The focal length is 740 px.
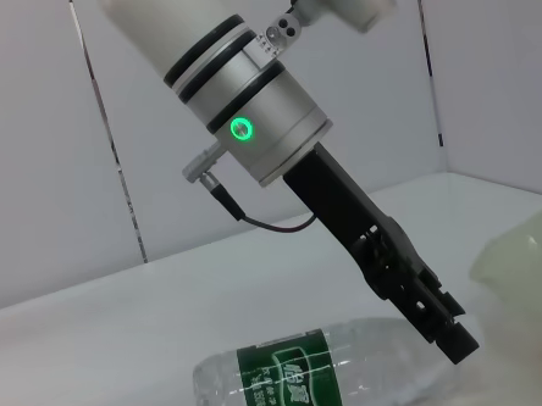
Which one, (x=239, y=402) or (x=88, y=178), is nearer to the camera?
(x=239, y=402)

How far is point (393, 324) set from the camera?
0.453m

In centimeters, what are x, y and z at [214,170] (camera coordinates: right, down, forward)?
(-6.8, -4.0, 89.4)

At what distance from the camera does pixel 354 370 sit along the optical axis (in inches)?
16.74

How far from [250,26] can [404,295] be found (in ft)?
1.748

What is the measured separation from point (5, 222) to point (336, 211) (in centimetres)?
54.9

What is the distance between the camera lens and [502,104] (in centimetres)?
80.4

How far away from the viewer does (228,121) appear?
38.2cm

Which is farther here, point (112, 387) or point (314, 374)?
point (112, 387)

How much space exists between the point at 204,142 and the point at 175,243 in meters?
0.127

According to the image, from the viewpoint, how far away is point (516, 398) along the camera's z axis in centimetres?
43.7

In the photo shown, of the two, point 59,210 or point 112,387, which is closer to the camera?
point 112,387

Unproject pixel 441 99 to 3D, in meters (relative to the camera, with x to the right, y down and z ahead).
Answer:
(0.214, -0.131, 0.921)

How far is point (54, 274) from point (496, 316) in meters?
0.521

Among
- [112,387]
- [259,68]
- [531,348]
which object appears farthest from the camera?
[112,387]

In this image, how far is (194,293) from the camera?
29.26 inches

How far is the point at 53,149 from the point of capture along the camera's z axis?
0.832m

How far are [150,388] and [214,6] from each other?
305 mm

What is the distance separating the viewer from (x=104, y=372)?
0.610 m

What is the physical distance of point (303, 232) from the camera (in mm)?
857

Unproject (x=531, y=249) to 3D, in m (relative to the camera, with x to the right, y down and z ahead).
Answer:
(0.191, 0.034, 0.534)

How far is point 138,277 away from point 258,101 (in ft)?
1.619

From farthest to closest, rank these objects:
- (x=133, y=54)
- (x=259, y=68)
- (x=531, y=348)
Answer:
(x=133, y=54), (x=531, y=348), (x=259, y=68)
